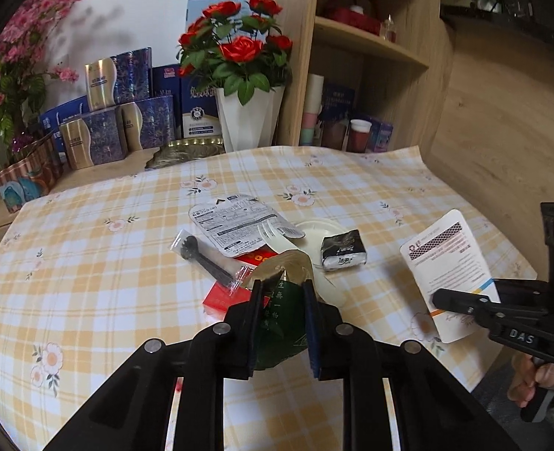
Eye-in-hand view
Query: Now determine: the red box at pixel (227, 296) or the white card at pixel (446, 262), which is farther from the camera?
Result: The red box is further away.
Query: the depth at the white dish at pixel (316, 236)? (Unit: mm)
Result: Roughly 312 millimetres.
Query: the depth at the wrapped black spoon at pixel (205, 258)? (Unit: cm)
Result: I'd estimate 23.1 centimetres.
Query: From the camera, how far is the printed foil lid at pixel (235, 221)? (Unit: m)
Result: Looks like 0.294 metres.
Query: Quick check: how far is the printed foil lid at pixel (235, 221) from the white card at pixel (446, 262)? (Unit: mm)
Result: approx 246 millimetres
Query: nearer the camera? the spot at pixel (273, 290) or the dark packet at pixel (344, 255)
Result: The nearer one is the spot at pixel (273, 290).
